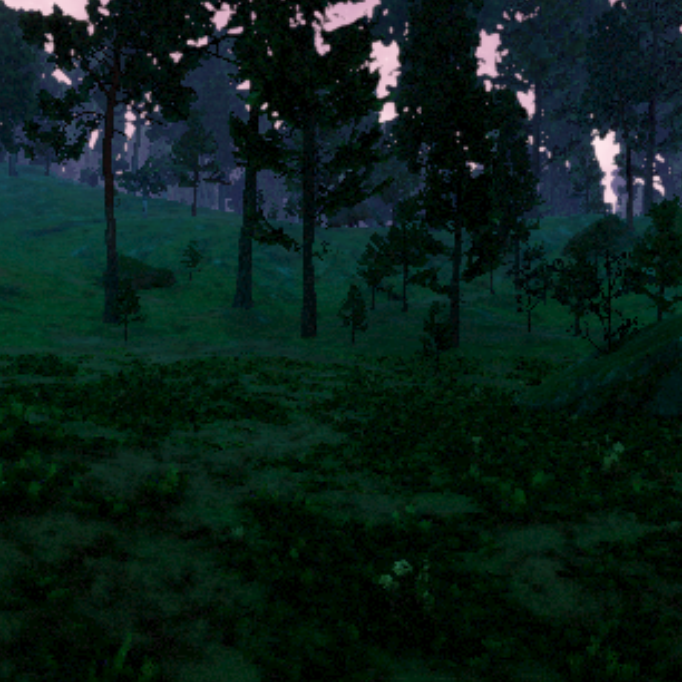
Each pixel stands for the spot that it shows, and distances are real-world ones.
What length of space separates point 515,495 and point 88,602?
282 inches

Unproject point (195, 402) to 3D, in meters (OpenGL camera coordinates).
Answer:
(-4.66, -1.91, -22.89)

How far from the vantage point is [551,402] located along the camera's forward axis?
23059 millimetres

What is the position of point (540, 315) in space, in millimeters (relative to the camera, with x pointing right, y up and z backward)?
(15446, 2101, -55181)

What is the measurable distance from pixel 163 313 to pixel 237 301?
6.69m

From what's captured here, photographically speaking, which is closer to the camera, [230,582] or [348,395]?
[230,582]

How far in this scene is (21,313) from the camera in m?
45.1

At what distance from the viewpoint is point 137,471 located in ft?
40.2

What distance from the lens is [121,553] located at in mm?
8673

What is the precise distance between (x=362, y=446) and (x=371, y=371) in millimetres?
17264

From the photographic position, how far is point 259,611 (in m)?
8.06

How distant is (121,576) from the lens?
322 inches

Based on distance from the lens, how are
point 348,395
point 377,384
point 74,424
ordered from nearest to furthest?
point 74,424 → point 348,395 → point 377,384

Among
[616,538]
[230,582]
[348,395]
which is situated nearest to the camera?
[230,582]

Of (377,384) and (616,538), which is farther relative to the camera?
(377,384)

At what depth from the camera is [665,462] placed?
15.5 metres

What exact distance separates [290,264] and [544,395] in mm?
53047

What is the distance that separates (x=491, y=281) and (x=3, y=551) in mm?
63044

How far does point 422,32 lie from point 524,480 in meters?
38.9

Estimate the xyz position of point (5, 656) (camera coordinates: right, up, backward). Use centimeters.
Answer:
(-282, -264, -613)

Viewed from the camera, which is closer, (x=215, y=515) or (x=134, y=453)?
(x=215, y=515)

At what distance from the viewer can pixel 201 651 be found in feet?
23.3

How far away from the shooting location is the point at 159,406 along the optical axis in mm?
22312
